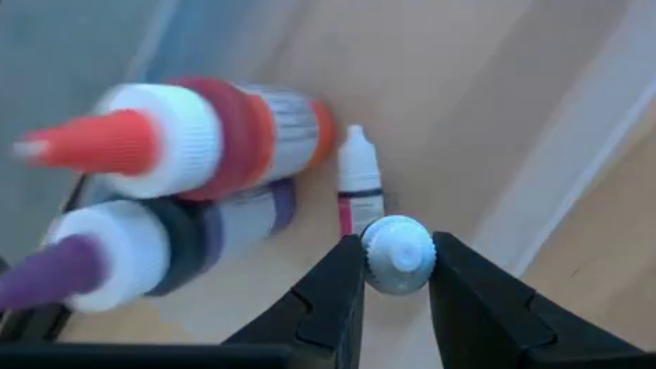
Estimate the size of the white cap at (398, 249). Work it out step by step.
True size ~ 1.6 cm
Edge pixels: (398, 215), (398, 294)
Apparent size = 294 - 215 = 79 px
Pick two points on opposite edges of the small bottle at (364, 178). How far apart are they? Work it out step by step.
True size ~ 1.6 cm
Edge pixels: (338, 181), (380, 177)
Apparent size = sqrt((380 - 338)**2 + (181 - 177)**2) = 42 px
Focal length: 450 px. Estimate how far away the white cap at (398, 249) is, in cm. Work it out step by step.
Depth = focal length * true size / apparent size = 450 * 1.6 / 79 = 9.1 cm
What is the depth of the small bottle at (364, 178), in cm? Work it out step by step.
Depth = focal length * true size / apparent size = 450 * 1.6 / 42 = 17.1 cm
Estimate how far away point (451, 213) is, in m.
0.178
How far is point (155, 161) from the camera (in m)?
0.114
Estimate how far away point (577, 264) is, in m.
0.167
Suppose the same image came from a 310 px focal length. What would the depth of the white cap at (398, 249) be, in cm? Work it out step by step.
Depth = focal length * true size / apparent size = 310 * 1.6 / 79 = 6.3 cm
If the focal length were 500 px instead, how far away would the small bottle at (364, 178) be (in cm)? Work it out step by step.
Depth = focal length * true size / apparent size = 500 * 1.6 / 42 = 19.0 cm
